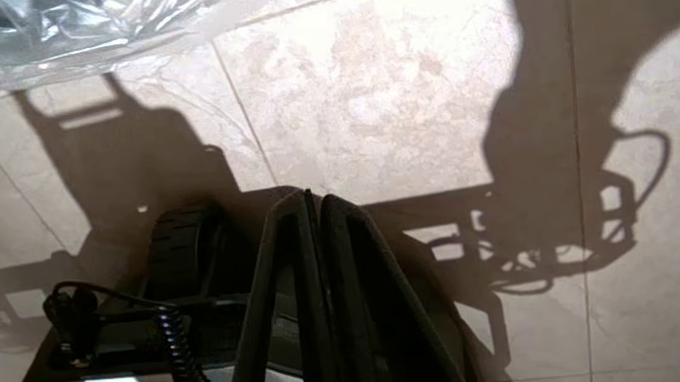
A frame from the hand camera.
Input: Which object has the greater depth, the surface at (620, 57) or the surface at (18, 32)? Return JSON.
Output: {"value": "surface at (620, 57)"}
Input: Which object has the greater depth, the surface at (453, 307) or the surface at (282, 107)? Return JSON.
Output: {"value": "surface at (453, 307)"}
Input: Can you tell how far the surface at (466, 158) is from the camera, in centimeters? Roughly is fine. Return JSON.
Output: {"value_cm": 67}
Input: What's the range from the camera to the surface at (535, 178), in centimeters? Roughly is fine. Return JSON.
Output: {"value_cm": 68}
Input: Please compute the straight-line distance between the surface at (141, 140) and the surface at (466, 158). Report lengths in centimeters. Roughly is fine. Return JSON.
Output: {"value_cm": 34}
